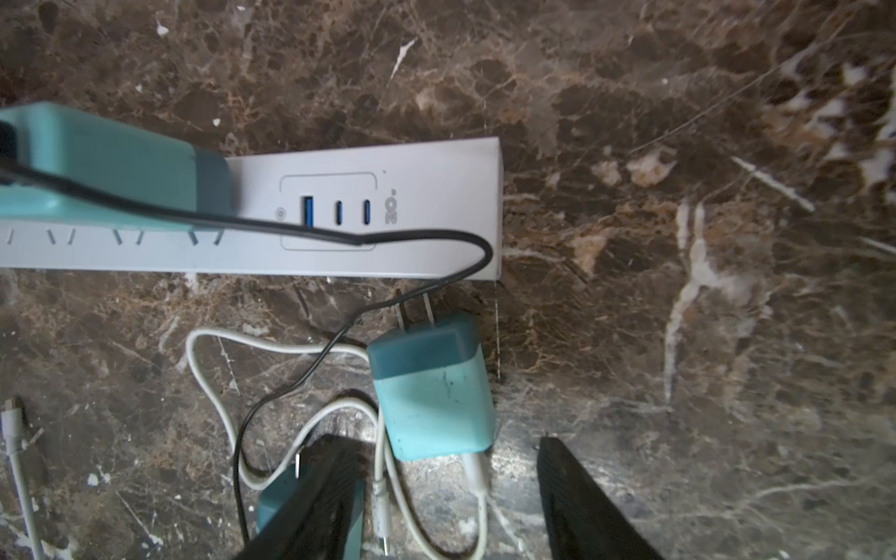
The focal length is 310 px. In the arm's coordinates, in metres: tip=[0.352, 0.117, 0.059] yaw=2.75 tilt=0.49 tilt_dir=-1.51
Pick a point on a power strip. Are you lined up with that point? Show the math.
Power strip: pixel (371, 189)
Where the gripper would land: (461, 426)
Gap right in the picture ~ -0.031 m
Gap up in the picture ~ 0.079 m
Picture right, in the arm's axes = (cos(yaw), sin(yaw)) = (cos(2.75), sin(2.75)) = (-0.924, 0.382)
Picture up, in the arm's axes = (-sin(yaw), cos(yaw)) = (-0.382, -0.924)
Move = gap right * picture right + gap up * picture up = -0.031 * (-0.924, 0.382) + 0.079 * (-0.382, -0.924) = (-0.002, -0.085) m
Target = tip + move = (0.352, 0.117) + (-0.002, -0.085) = (0.350, 0.032) m
Length of the move = sqrt((-0.002)**2 + (-0.085)**2) = 0.085 m
Lined up (within 0.02 m)? 0.085 >= 0.02, so no
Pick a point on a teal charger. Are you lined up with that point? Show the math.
Teal charger: pixel (427, 364)
Where the gripper would land: (461, 426)
Gap right in the picture ~ -0.012 m
Gap up in the picture ~ 0.021 m
Picture right, in the arm's axes = (cos(yaw), sin(yaw)) = (cos(2.75), sin(2.75)) = (-0.924, 0.382)
Picture up, in the arm's axes = (-sin(yaw), cos(yaw)) = (-0.382, -0.924)
Move = gap right * picture right + gap up * picture up = -0.012 * (-0.924, 0.382) + 0.021 * (-0.382, -0.924) = (0.003, -0.024) m
Target = tip + move = (0.352, 0.117) + (0.003, -0.024) = (0.355, 0.093) m
Length of the move = sqrt(0.003**2 + (-0.024)**2) = 0.024 m
Lined up (within 0.02 m)? 0.024 >= 0.02, so no
